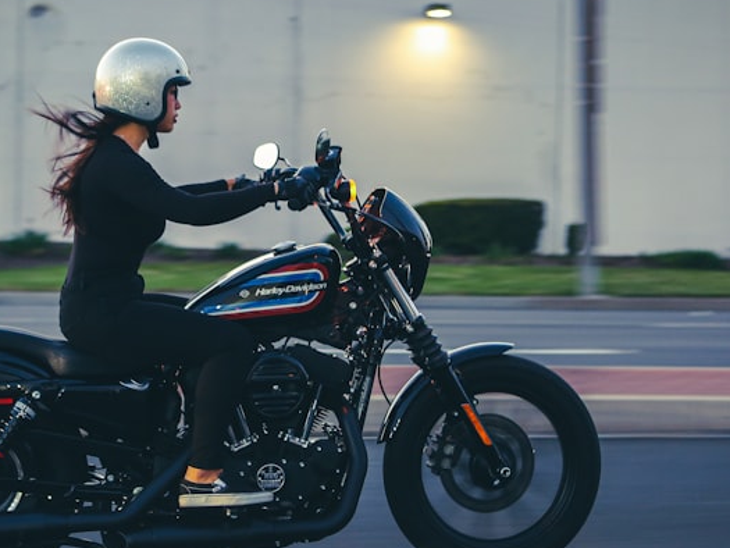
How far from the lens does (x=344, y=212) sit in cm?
497

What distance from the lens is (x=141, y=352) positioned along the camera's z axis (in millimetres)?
4861

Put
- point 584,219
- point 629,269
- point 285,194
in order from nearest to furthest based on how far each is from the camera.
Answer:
1. point 285,194
2. point 584,219
3. point 629,269

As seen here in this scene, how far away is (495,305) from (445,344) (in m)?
6.07

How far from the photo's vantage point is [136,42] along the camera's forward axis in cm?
499

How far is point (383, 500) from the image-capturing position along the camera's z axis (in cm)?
663

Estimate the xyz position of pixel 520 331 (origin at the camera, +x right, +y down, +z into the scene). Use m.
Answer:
(1.54, 0.57, 15.41)

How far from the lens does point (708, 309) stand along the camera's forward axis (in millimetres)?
20194

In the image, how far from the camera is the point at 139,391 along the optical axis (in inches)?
195

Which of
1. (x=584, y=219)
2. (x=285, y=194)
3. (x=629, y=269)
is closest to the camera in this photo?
(x=285, y=194)

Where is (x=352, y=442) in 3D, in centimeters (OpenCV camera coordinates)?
(-4, 54, 495)

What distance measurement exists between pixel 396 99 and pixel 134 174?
83.5ft

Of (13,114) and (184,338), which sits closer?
(184,338)

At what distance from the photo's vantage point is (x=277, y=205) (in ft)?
16.3

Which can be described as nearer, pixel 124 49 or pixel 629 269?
pixel 124 49

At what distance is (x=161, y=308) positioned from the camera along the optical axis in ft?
16.0

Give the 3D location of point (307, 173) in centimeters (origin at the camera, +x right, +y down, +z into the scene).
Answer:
(-18, -31, 475)

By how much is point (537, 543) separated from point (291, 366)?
1.09m

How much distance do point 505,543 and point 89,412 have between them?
1.49 meters

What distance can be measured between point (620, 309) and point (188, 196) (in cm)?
1557

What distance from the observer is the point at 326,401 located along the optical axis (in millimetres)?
4986

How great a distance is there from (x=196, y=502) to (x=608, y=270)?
2174 cm

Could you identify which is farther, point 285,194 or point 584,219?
point 584,219
